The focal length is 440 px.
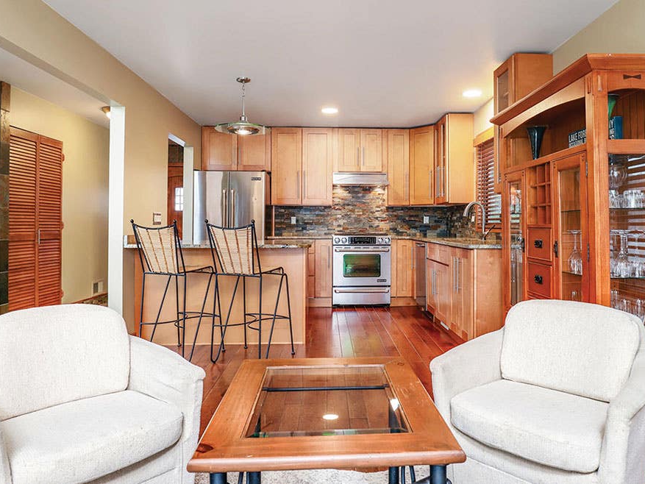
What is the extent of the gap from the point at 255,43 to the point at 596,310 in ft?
9.35

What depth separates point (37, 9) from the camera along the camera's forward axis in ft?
8.82

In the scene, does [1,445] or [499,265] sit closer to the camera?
[1,445]

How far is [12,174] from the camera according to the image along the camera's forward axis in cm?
455

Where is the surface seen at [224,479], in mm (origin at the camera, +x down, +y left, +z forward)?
(585, 239, 1083)

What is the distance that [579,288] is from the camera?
2.36 m

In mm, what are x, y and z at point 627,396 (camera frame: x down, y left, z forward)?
(446, -880, 1223)

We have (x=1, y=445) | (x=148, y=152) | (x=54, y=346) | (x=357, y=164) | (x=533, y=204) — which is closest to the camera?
(x=1, y=445)

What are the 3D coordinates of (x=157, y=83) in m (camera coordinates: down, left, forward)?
(-1.52, 1.58, 4.26)

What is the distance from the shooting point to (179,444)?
147cm

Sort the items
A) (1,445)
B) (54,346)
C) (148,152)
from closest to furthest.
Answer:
(1,445) → (54,346) → (148,152)

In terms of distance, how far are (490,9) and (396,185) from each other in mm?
3353

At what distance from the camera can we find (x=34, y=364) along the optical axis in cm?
153

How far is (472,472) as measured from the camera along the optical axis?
1521 mm

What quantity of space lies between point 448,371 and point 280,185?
468 cm

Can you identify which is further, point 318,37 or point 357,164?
point 357,164

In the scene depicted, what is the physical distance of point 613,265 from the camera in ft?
7.11

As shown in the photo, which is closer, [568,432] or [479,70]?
[568,432]

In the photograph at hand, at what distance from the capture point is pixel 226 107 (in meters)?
5.06

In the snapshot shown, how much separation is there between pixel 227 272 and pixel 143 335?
113 cm

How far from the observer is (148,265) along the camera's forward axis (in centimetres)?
348

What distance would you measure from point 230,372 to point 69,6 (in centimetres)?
260

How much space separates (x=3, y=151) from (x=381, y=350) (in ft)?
13.2
